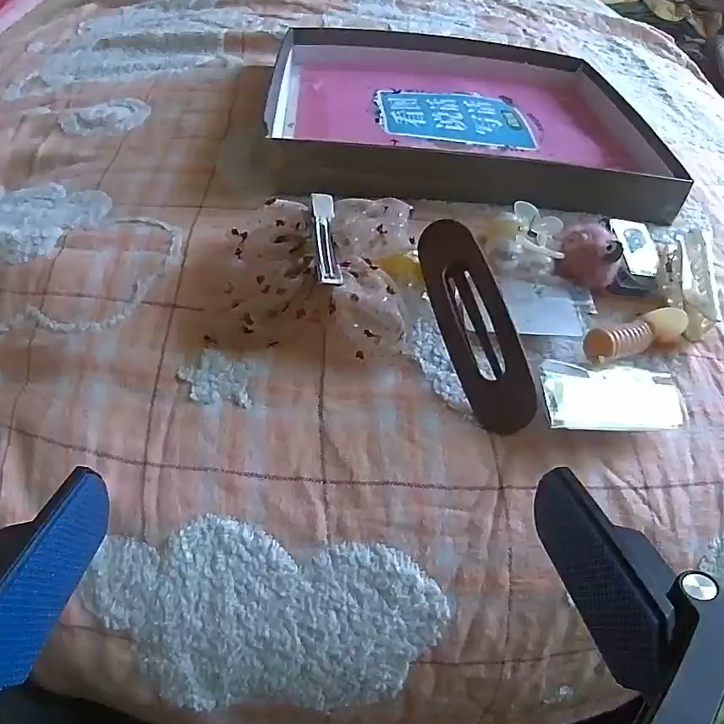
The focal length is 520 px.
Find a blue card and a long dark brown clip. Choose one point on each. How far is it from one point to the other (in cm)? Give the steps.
Blue card: at (428, 115), depth ≈ 37.9 cm
Long dark brown clip: at (461, 287), depth ≈ 24.4 cm
Offset in the image plane ≈ 15.0 cm
Depth offset = 37.9 - 24.4 = 13.5 cm
Straight-line distance = √(offset in the image plane² + depth offset²) = √(15.0² + 13.5²) = 20.2 cm
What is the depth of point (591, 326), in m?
0.262
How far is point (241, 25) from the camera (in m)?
0.519
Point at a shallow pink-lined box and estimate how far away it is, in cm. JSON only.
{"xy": [367, 111], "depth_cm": 38.6}
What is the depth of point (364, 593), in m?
0.188
